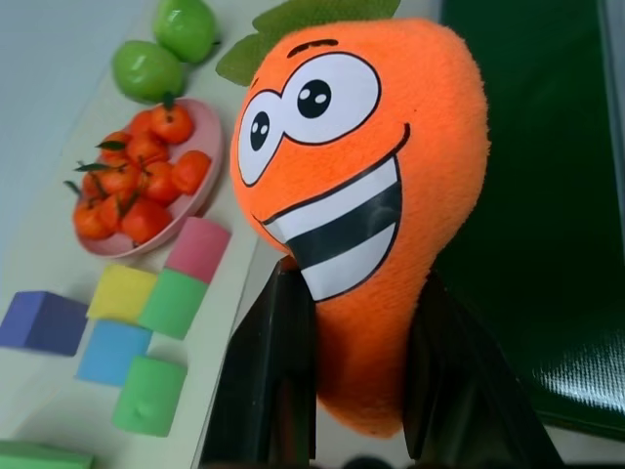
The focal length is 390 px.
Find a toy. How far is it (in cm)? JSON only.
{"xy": [44, 321], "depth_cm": 33.6}
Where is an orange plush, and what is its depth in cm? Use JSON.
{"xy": [361, 141], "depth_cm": 7.0}
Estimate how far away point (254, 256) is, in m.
0.319
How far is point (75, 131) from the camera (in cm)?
55.8
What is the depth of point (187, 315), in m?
0.312
